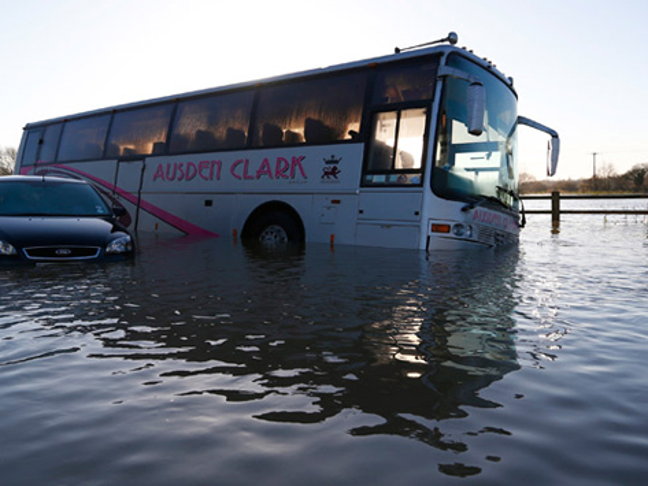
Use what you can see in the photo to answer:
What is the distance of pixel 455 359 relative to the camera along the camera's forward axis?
3576 millimetres

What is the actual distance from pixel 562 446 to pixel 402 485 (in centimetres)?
71

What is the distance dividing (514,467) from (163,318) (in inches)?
129

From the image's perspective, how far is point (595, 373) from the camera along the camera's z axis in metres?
3.34

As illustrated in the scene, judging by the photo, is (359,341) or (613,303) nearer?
(359,341)

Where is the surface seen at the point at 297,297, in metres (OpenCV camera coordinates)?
(-0.25, 0.52, 5.82)

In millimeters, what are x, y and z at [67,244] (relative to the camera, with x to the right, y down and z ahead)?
(-3275, 17, 7710)

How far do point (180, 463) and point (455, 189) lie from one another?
7971 mm

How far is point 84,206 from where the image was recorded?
920 cm

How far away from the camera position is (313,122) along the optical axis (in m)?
10.7

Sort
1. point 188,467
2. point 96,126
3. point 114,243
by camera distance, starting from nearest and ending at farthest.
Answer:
point 188,467 < point 114,243 < point 96,126

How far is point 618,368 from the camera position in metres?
3.44

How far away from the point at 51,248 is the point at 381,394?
602cm

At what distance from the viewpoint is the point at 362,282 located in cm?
679

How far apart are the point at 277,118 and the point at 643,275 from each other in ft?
21.3

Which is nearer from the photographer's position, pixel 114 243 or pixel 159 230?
pixel 114 243

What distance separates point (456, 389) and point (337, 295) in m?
3.02

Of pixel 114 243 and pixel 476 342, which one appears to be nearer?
pixel 476 342

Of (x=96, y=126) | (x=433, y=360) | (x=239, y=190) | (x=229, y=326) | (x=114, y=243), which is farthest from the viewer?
(x=96, y=126)

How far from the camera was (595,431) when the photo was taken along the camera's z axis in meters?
2.47

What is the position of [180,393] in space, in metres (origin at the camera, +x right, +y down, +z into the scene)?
(-0.67, 0.70, 2.85)

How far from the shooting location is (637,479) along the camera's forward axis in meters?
2.06

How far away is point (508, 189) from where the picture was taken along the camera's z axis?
35.7 feet
